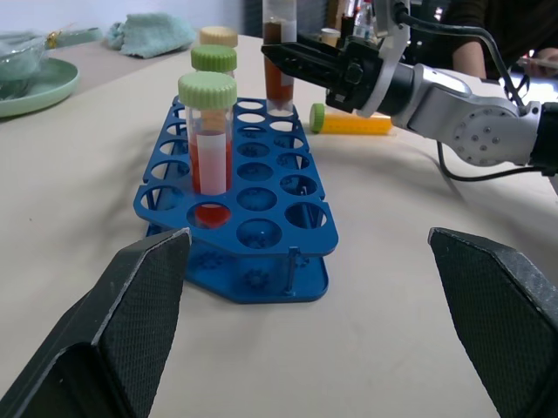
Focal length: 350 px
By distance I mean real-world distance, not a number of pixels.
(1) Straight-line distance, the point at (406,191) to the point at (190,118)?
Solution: 0.229 m
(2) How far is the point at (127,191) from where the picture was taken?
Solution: 0.302 m
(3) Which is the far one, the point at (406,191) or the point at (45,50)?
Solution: the point at (45,50)
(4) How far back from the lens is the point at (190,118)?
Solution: 0.204 m
